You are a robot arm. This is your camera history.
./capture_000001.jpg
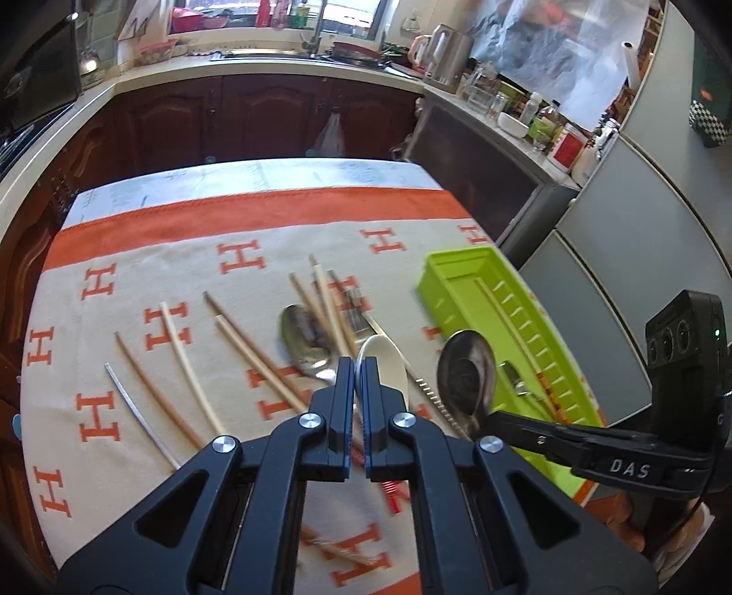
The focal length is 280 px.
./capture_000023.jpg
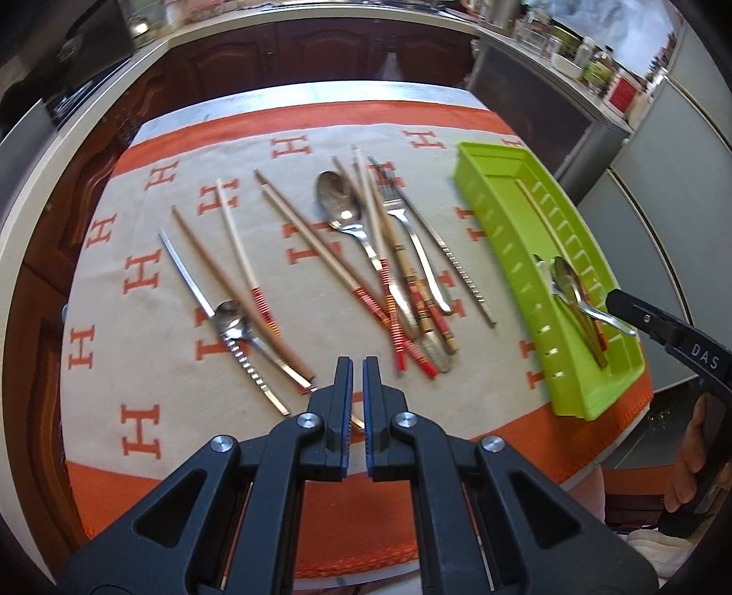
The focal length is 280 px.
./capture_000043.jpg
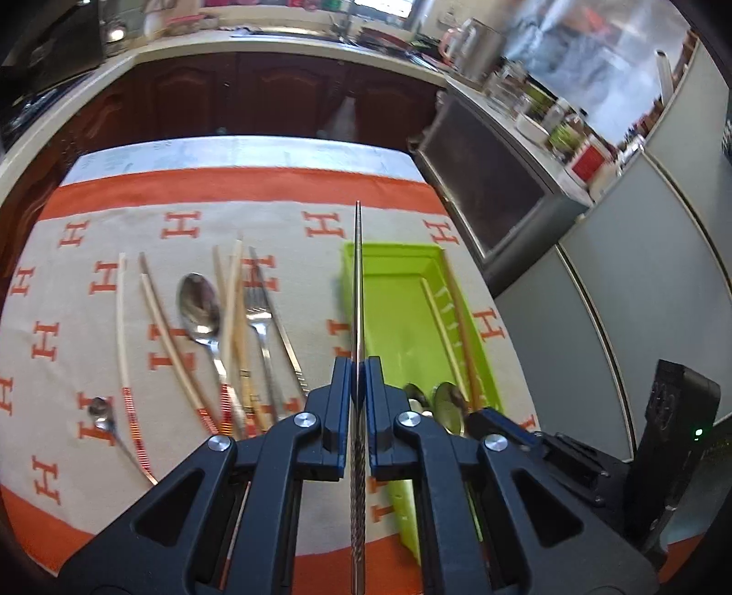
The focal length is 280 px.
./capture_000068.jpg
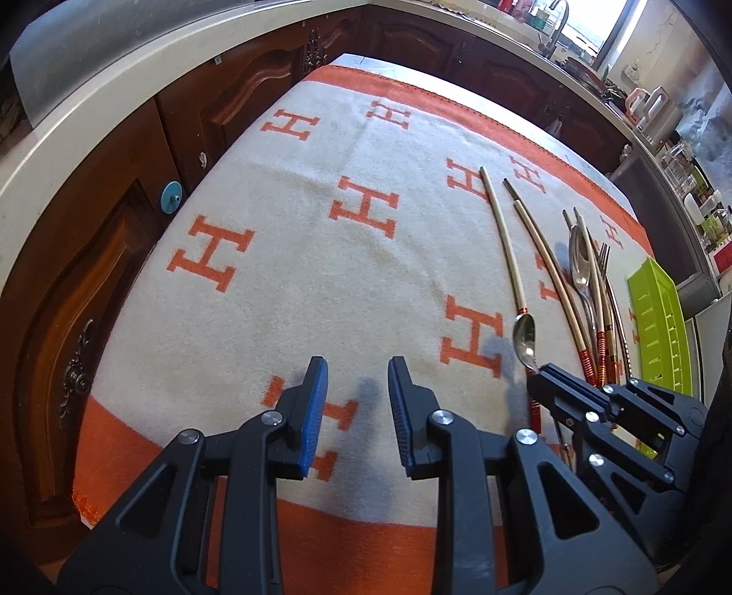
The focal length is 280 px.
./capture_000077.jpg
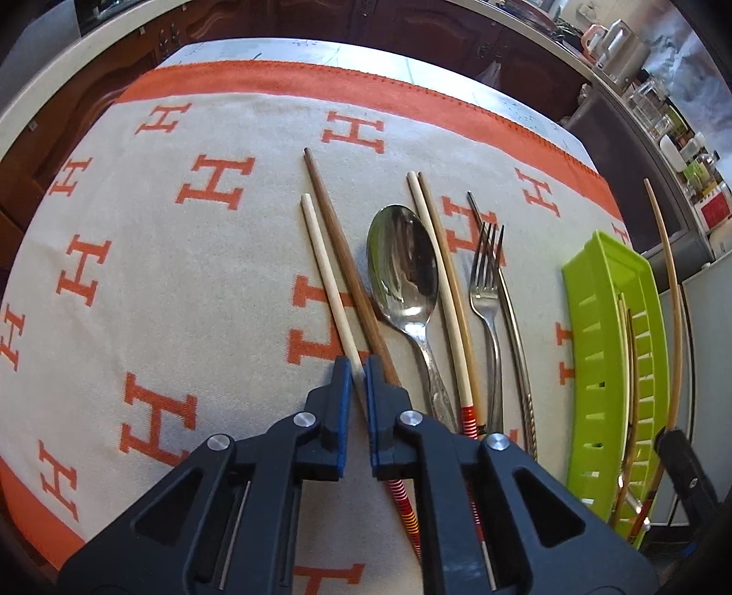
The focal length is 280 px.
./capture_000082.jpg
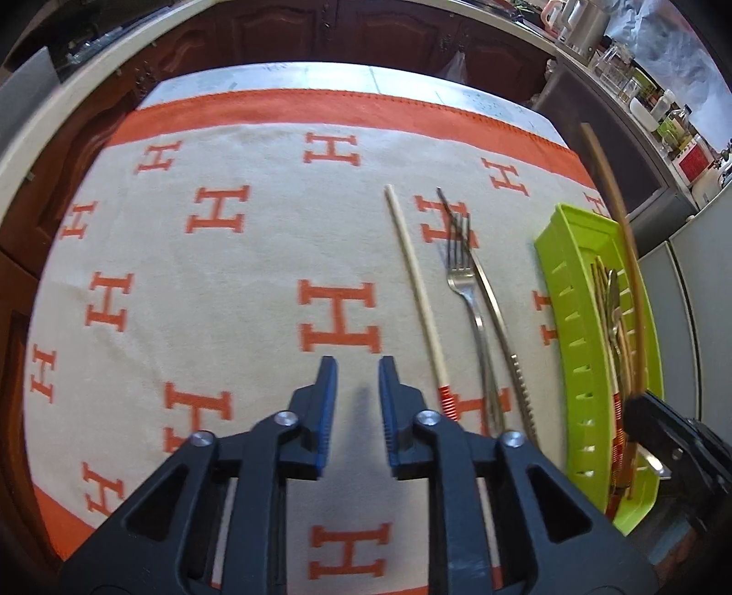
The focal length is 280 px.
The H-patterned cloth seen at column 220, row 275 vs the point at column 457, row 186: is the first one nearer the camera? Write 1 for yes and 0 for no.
1
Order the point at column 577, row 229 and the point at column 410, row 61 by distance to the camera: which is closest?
The point at column 577, row 229
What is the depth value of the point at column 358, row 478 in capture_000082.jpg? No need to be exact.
0.13 m
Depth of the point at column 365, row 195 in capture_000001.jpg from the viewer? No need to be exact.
0.41 m
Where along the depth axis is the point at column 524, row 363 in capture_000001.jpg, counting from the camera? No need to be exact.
0.28 m
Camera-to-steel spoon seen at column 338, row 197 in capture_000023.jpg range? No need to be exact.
0.24 m
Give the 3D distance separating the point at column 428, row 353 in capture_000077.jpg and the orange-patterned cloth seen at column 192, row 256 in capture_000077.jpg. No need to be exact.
0.14 m
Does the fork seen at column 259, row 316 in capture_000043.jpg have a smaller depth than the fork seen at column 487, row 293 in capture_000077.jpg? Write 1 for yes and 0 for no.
0
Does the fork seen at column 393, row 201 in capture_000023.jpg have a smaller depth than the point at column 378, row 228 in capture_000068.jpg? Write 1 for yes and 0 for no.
0
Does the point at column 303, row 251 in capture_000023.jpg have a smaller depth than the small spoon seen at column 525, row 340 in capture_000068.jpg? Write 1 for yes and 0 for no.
0
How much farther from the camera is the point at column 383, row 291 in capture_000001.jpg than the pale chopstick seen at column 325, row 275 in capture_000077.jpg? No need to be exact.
0.16 m
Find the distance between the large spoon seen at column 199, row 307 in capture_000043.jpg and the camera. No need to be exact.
0.22 m
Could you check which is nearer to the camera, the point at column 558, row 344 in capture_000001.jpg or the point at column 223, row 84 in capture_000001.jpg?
The point at column 558, row 344 in capture_000001.jpg
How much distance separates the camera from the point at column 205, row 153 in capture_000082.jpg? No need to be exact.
0.21 m
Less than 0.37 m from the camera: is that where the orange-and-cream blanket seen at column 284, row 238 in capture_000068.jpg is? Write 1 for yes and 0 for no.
1
